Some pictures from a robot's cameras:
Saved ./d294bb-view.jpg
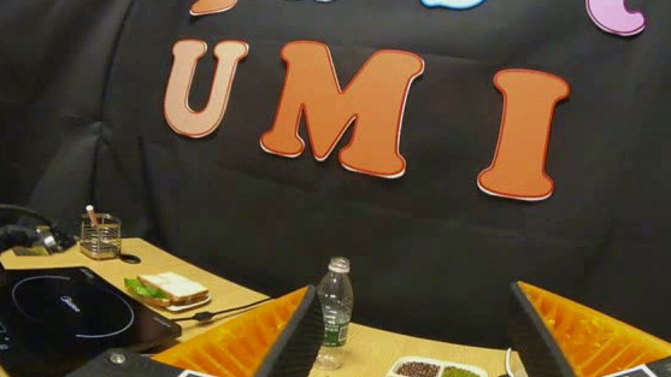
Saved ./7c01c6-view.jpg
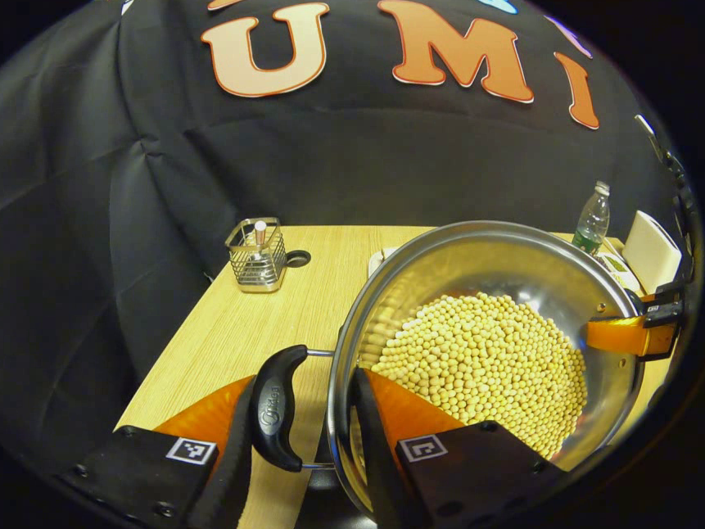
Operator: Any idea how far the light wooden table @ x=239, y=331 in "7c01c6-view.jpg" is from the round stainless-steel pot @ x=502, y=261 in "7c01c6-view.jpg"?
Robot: around 337 mm
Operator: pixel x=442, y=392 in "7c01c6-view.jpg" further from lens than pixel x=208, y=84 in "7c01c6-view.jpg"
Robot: no
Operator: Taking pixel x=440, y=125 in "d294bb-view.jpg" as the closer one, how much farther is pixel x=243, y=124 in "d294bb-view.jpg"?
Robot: around 178 mm
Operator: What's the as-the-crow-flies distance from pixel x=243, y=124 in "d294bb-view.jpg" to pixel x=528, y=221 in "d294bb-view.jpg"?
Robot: around 716 mm
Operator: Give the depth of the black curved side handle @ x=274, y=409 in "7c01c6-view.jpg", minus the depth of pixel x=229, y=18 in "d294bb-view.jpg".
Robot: -898 mm
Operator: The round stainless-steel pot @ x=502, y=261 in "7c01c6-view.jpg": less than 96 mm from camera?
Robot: no
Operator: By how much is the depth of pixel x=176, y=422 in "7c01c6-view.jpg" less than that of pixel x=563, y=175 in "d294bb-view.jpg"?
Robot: 624 mm
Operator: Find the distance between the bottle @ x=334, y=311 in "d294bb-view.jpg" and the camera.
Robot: around 565 mm
